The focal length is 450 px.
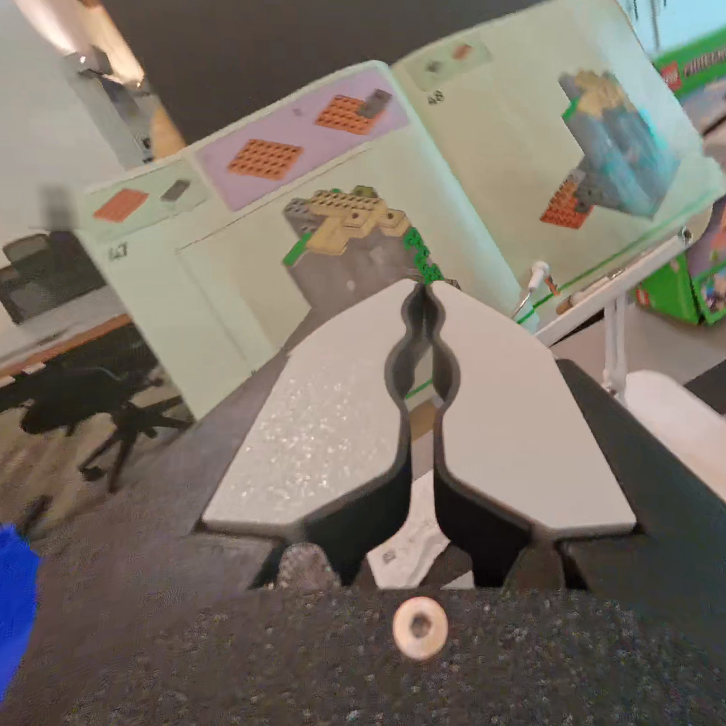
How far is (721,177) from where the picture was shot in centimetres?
27.9

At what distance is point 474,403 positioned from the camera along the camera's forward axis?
3.25 inches

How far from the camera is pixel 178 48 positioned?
0.237 metres

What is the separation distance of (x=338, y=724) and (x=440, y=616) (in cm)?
1.4

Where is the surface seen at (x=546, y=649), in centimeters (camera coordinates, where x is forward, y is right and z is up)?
(4.8, 2.0, -3.0)

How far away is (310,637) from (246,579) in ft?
0.044

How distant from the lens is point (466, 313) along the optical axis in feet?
0.348

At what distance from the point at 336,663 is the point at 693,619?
4.2cm

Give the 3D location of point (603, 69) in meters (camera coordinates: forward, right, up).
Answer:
(0.266, 0.165, 0.200)

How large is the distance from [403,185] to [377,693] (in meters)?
0.230

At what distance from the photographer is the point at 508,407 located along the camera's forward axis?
8.1 centimetres

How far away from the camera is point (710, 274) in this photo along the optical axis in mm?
403

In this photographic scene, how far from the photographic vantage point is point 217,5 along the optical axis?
239mm

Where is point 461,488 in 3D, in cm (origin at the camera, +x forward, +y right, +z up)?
(6.9, 1.6, -1.9)

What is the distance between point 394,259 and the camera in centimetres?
23.8

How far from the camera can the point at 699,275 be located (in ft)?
1.316

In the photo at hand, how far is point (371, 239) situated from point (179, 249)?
3.72 inches
